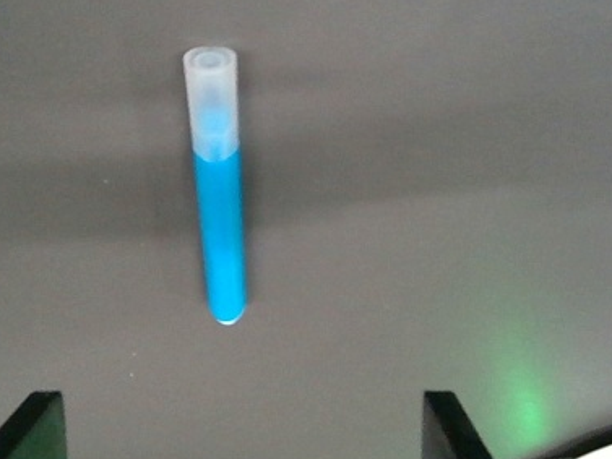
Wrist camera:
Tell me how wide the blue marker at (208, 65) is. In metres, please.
0.015 metres
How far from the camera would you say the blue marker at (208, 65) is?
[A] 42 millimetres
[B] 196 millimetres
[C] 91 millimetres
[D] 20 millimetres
B
